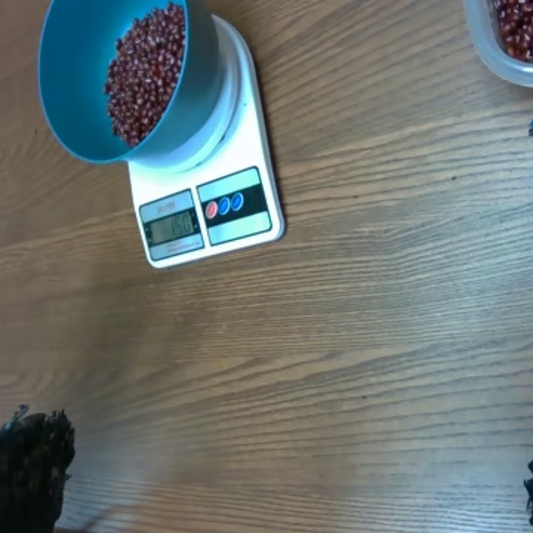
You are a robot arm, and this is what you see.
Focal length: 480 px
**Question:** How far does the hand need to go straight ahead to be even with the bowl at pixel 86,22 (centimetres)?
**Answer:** ~38.6 cm

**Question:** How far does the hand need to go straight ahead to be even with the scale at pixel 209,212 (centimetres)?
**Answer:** ~33.3 cm

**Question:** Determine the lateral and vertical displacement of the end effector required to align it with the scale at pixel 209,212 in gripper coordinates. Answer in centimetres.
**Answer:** Left: 9.0 cm and down: 6.4 cm

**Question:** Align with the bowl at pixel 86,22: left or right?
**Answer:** Left

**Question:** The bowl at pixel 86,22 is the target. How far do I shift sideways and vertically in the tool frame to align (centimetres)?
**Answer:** Left: 19.3 cm and up: 9.0 cm

